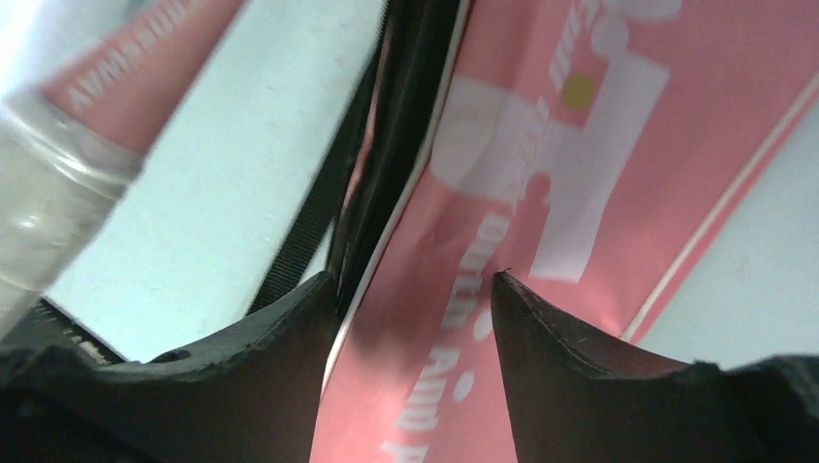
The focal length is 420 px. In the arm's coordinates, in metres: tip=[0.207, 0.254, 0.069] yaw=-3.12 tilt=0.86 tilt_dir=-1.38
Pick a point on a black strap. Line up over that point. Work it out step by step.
Black strap: pixel (317, 219)
Going straight down, the gripper lands at: (410, 282)
Gap right in the image: about -0.065 m
Gap up in the image: about 0.022 m
Image right, in the arm's axes = (cos(yaw), sin(yaw)) = (cos(-3.12), sin(-3.12)) = (-1.000, -0.022)
Image up, in the arm's axes = (-sin(yaw), cos(yaw)) = (0.022, -1.000)
Move = gap right * image right + gap up * image up = -0.065 * (-1.000, -0.022) + 0.022 * (0.022, -1.000) = (0.065, -0.021) m
New position = tip + move = (0.207, 0.254) + (0.065, -0.021) = (0.272, 0.233) m
Distance to move = sqrt(0.065^2 + (-0.021)^2) = 0.068 m
Lined up to begin with (within 0.02 m)? 0.068 >= 0.02, so no
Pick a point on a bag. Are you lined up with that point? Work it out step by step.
Bag: pixel (621, 105)
Going straight down, the gripper lands at: (410, 282)
Gap right in the image: about 0.084 m
Gap up in the image: about 0.070 m
Image right, in the arm's axes = (cos(yaw), sin(yaw)) = (cos(-3.12), sin(-3.12)) = (-1.000, -0.022)
Image up, in the arm's axes = (-sin(yaw), cos(yaw)) = (0.022, -1.000)
Move = gap right * image right + gap up * image up = 0.084 * (-1.000, -0.022) + 0.070 * (0.022, -1.000) = (-0.082, -0.072) m
New position = tip + move = (0.207, 0.254) + (-0.082, -0.072) = (0.125, 0.182) m
Distance to move = sqrt((-0.082)^2 + (-0.072)^2) = 0.109 m
Lined up (within 0.02 m)? 0.109 >= 0.02, so no
